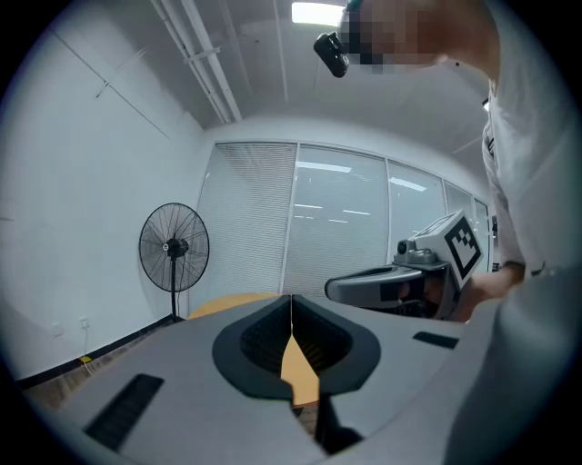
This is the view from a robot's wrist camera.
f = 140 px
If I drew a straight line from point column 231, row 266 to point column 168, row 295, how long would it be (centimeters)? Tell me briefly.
Point column 231, row 266 and point column 168, row 295 are 100.0 cm apart.
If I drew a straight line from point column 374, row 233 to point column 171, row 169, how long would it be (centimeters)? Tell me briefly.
Point column 374, row 233 and point column 171, row 169 are 241.1 cm apart.
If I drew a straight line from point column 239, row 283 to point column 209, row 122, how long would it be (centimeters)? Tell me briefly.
Point column 239, row 283 and point column 209, row 122 are 230.1 cm apart.
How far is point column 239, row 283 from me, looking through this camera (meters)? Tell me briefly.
From the viewpoint of this photo, point column 239, row 283 is 1.386 m away.
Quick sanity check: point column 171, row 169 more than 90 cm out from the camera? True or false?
True
